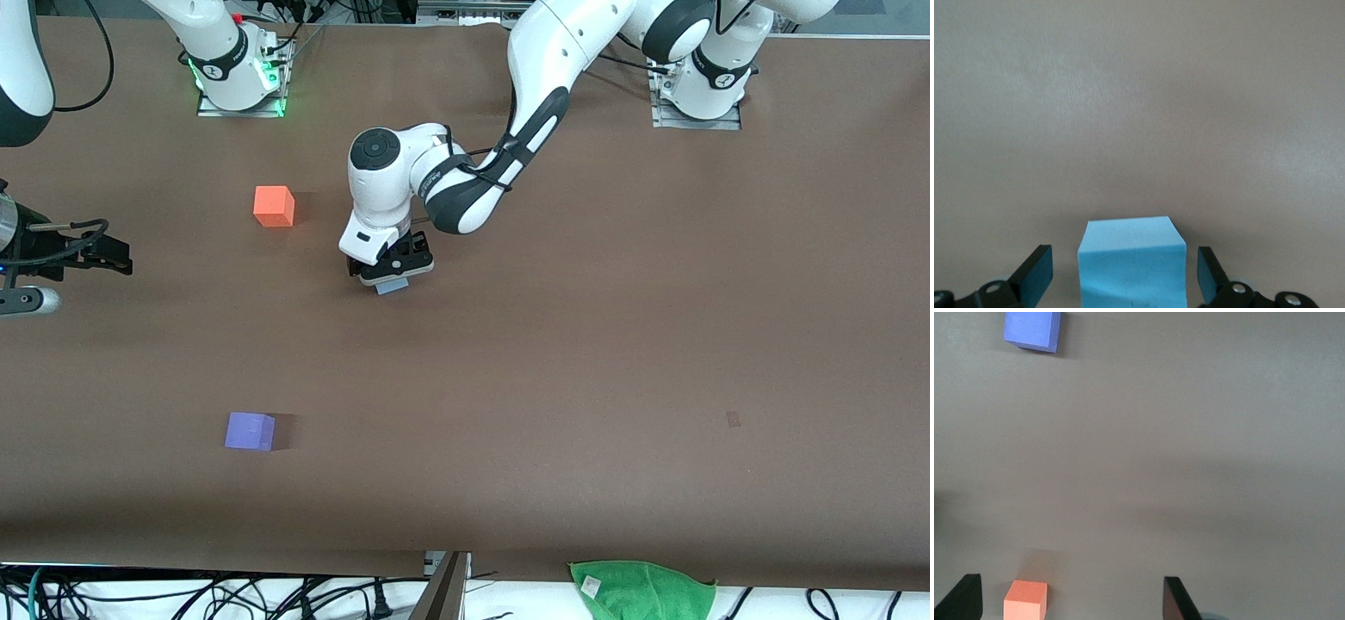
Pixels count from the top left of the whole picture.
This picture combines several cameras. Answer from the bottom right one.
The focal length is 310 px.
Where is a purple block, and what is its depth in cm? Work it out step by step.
Pixel: (1031, 321)
Opposite edges: (1004, 318), (1059, 325)
Apparent size = sqrt((1059 - 1004)**2 + (325 - 318)**2) = 55 px
True size ~ 7.5 cm
Distance from the camera = focal length * true size / apparent size = 310 * 7.5 / 55 = 42.3 cm
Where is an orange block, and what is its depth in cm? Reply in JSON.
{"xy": [1026, 607], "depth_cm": 49.9}
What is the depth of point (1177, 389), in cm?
46.0
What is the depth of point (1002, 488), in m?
0.507
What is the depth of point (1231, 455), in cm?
48.2
